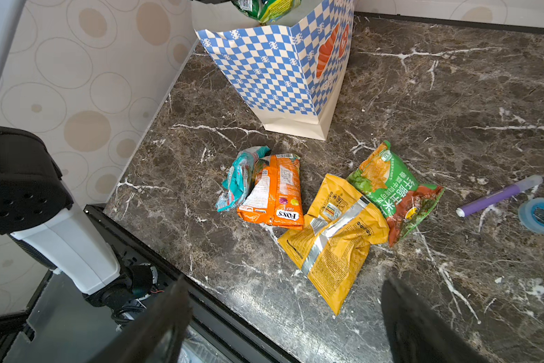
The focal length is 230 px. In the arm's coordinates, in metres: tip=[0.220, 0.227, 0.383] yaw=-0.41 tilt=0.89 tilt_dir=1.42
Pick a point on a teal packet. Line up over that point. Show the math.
Teal packet: at (239, 174)
Where the gripper would land: (345, 270)
Offset right in the picture ≈ -0.177 m
Offset up in the picture ≈ 0.150 m
Picture right, in the arm's axes = (cos(yaw), sin(yaw)) = (cos(-0.41), sin(-0.41)) = (0.917, -0.399)
Picture up, in the arm's axes = (-sin(yaw), cos(yaw)) = (0.399, 0.917)
Move = offset right × picture right + offset up × picture up = -0.177 × (0.917, -0.399) + 0.150 × (0.399, 0.917) = (-0.102, 0.208) m
Goal = tip + move = (0.220, 0.227) + (-0.102, 0.208) = (0.118, 0.435) m
Distance to move = √((-0.102)² + 0.208²) = 0.232 m
Already lined up (within 0.02 m)? 0.232 ≥ 0.02, so no
